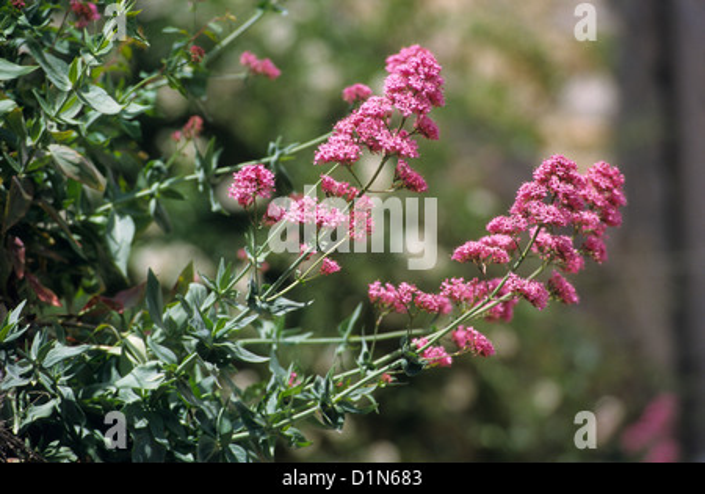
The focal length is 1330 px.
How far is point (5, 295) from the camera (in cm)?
81.7
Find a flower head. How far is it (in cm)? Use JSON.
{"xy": [414, 80], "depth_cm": 75.1}
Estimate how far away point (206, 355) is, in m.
0.747
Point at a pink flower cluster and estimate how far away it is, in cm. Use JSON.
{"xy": [550, 234], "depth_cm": 76.1}
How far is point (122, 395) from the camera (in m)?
0.761
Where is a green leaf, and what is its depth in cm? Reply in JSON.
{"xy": [119, 239], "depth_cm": 86.5}
